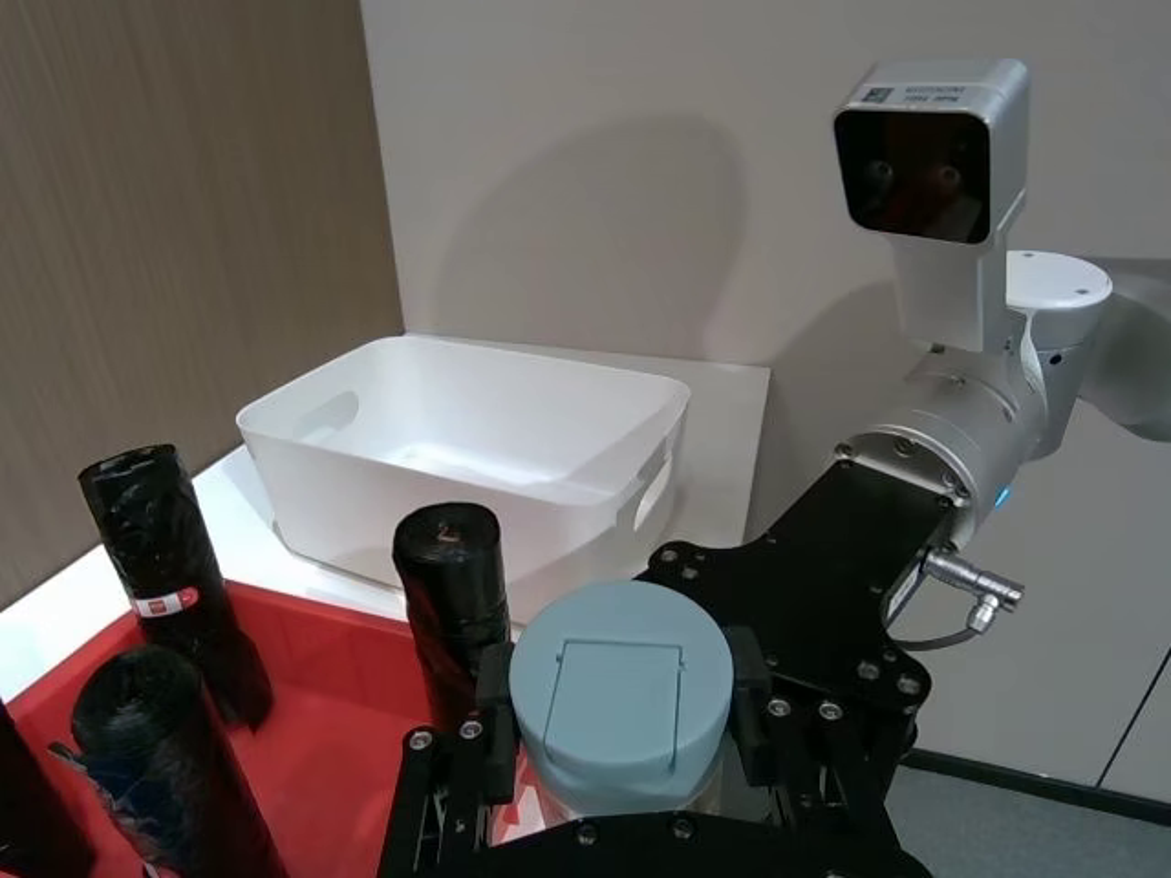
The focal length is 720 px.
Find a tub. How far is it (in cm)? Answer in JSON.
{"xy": [617, 686], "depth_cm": 16.0}
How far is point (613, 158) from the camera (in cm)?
81.6
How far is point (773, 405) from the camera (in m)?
0.903
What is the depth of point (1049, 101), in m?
0.689
